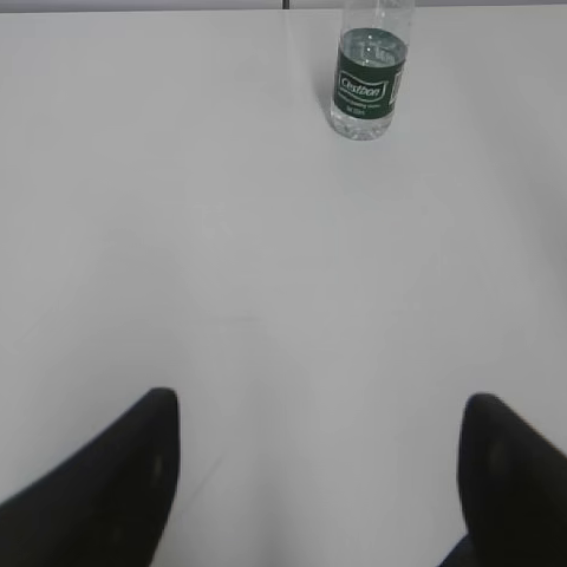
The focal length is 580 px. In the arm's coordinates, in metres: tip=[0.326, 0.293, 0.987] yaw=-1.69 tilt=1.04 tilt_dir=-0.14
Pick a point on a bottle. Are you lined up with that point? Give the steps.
Bottle: pixel (370, 69)
Spot straight below the gripper: below the image
Offset right in the image ≈ 0.044 m
Offset up in the image ≈ 0.366 m
Image right, in the arm's axes = (cos(yaw), sin(yaw)) = (cos(-1.69), sin(-1.69)) = (-0.119, -0.993)
Image up, in the arm's axes = (-sin(yaw), cos(yaw)) = (0.993, -0.119)
Move = offset right × image right + offset up × image up = 0.044 × (-0.119, -0.993) + 0.366 × (0.993, -0.119) = (0.358, -0.087) m
Goal = tip + move = (0.326, 0.293) + (0.358, -0.087) = (0.684, 0.206) m
Length of the move = √(0.358² + (-0.087)²) = 0.368 m
Lined up (within 0.02 m)? 0.368 ≥ 0.02, so no
